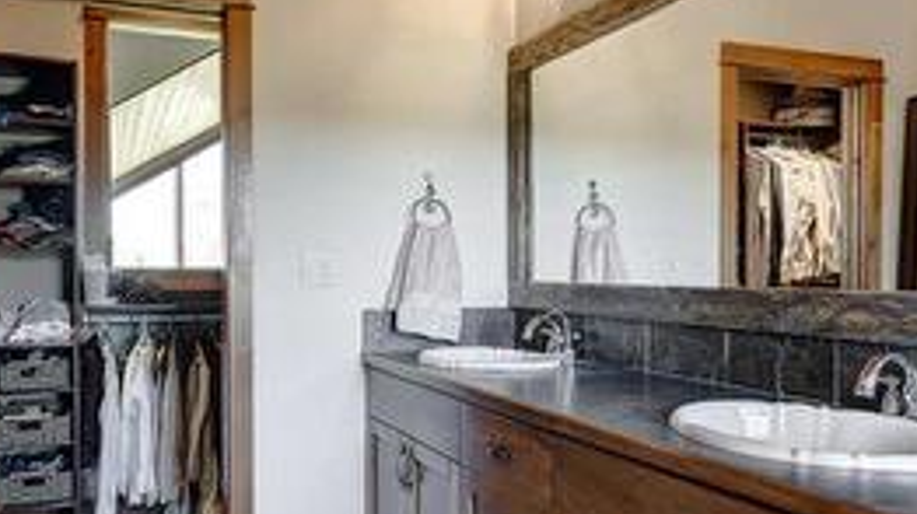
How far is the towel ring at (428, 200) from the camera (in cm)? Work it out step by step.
Opposite edges: (430, 173), (430, 227)
Actual size ≈ 17.8 cm
Size in pixels = 227 - 173 = 54 px
Focal length ≈ 790 px
Depth = focal length × actual size / size in pixels = 790 × 17.8 / 54 = 260.4 cm
